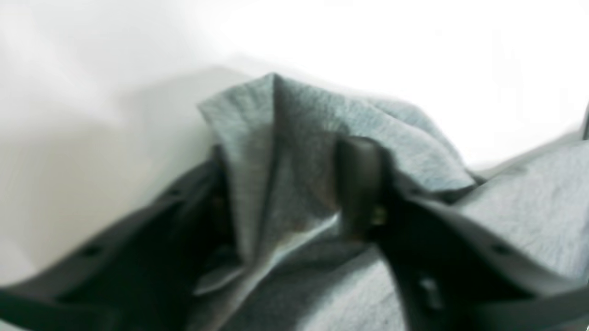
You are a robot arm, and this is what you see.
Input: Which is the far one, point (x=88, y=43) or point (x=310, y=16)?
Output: point (x=310, y=16)
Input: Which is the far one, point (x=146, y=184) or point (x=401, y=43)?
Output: point (x=401, y=43)
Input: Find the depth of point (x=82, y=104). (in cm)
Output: 9.2
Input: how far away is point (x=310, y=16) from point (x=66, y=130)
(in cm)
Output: 11.5
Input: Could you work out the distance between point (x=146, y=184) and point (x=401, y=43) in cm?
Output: 15.1
